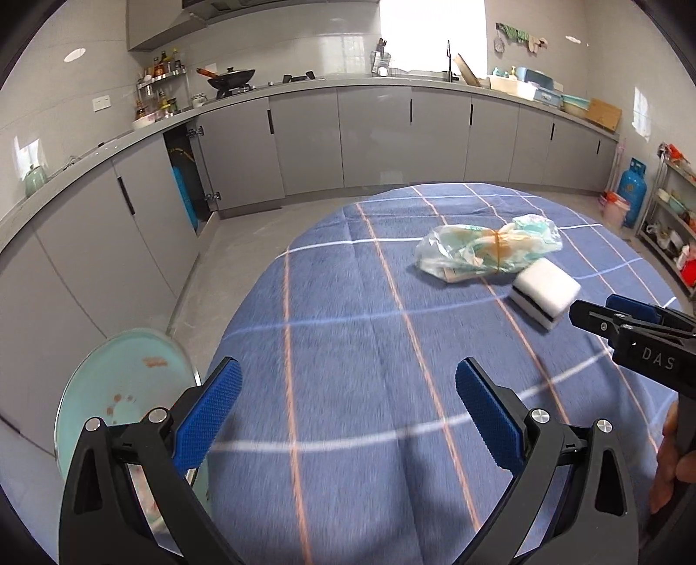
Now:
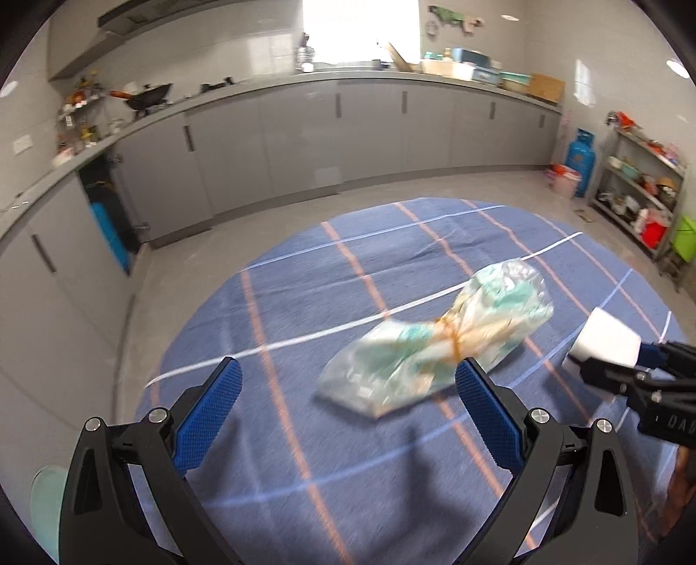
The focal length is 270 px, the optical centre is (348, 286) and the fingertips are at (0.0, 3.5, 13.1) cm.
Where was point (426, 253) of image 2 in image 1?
[480, 212]
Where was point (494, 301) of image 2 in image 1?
[520, 226]
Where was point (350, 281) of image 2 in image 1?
[430, 216]
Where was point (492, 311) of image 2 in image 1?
[519, 231]
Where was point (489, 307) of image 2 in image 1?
[518, 228]
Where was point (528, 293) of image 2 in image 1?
[544, 228]
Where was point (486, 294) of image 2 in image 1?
[517, 224]
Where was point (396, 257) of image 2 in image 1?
[460, 210]
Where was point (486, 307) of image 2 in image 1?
[516, 227]
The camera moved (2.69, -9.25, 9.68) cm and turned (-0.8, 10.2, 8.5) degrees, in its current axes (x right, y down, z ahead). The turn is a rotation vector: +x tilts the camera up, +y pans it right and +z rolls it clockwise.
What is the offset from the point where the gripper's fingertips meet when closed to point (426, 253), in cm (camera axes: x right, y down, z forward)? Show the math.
Same point in image 1: (480, 212)
Lens distortion: too large to triangulate
Estimated depth ≈ 24.0 cm
Right of the camera ≈ 7.1 cm
Down from the camera ≈ -3.0 cm
Offset = (right, down, depth) − fingertips = (7.1, -3.0, 24.0) − (0.0, 3.5, 13.1) = (7.1, -6.5, 10.9) cm
Would the fingertips close on that exact spot? no
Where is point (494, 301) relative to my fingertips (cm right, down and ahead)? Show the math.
Same point in image 1: (520, 226)
Lens distortion: too large to triangulate
Estimated depth ≈ 14.5 cm
Right of the camera ≈ 8.8 cm
Down from the camera ≈ 0.9 cm
Offset = (right, down, depth) − fingertips = (8.8, 0.9, 14.5) − (0.0, 3.5, 13.1) = (8.8, -2.6, 1.4) cm
Would the fingertips close on that exact spot? no
